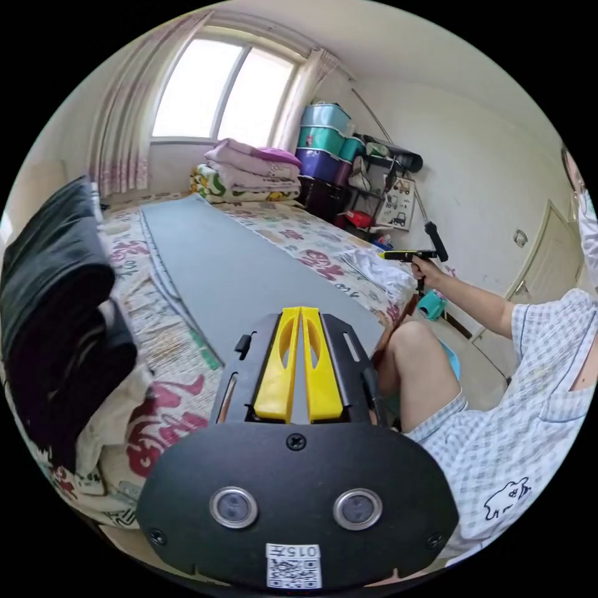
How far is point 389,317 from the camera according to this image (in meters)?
0.76

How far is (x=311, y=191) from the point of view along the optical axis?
6.844 ft

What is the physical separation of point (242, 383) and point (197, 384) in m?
0.34

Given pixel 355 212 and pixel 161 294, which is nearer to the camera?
pixel 161 294

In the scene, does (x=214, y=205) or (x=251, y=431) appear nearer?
(x=251, y=431)

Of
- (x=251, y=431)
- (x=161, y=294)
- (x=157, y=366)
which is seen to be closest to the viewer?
(x=251, y=431)

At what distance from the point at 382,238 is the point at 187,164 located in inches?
113.57

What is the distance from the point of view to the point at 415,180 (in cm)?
194.1

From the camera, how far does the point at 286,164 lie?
148.9cm

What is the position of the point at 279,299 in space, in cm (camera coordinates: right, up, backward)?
(-7.1, 1.7, -57.9)

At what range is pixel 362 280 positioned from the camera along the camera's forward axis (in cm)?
94.8

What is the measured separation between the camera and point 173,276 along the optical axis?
0.51 m

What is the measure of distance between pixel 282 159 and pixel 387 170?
5.826 ft

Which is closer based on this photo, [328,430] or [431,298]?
[328,430]

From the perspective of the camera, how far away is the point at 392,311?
0.81 metres

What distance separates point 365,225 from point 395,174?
89.9 cm

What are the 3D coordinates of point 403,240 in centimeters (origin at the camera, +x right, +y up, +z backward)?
(164.7, 102.9, -241.9)

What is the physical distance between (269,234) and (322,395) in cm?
112.0

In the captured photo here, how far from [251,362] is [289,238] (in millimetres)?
1114

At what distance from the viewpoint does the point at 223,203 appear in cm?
140.4

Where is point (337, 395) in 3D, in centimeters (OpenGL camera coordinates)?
(1.6, -3.8, -6.7)

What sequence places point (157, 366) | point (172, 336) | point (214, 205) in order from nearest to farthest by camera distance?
point (157, 366), point (172, 336), point (214, 205)

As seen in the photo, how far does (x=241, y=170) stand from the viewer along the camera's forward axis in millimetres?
1296
